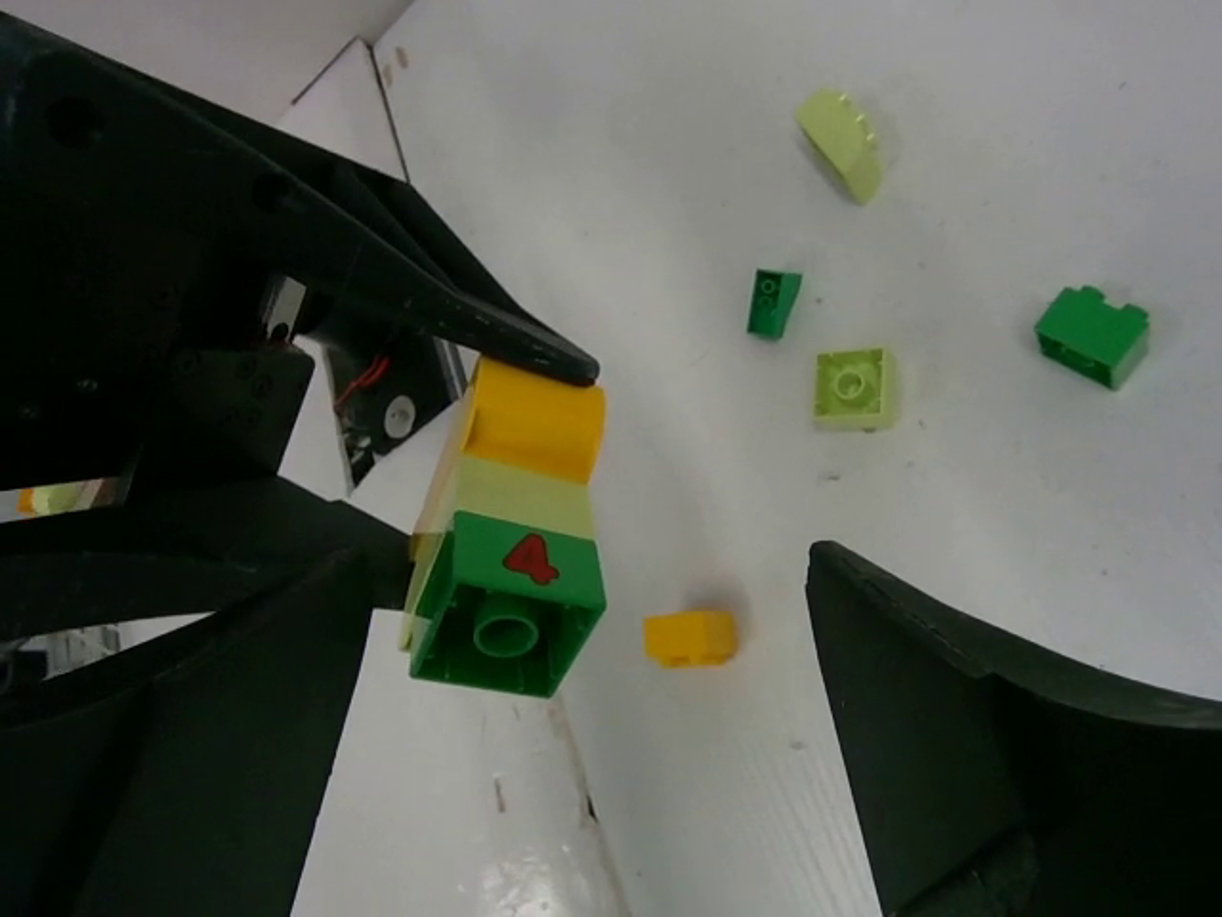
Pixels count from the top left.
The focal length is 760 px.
If the green brick at pixel x=854, y=381's image x-coordinate (increasing rightward) were mistakenly reported using the dark green lego at pixel x=1096, y=339's, would the value be too large or too small?
Answer:
Too large
Were the photo reflected across its horizontal midline, where would the dark green lego at pixel x=1096, y=339 end up, left or right?
Answer:
Right
Moving sideways at a steady speed, the green brick at pixel x=854, y=381 would exit the picture slowest by heading which way, left or right?
Answer:
Left
